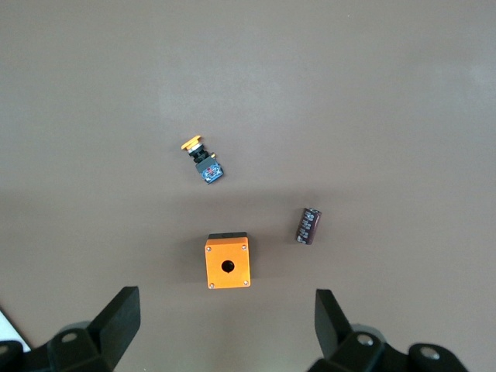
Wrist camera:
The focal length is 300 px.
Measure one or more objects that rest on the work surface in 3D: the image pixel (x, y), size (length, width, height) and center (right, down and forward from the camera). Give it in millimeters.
1. yellow push button switch: [227, 261]; [83, 72, 63]; [-35, 126, 530] mm
2. black cylindrical capacitor: [306, 231]; [63, 30, 28]; [108, 71, 543] mm

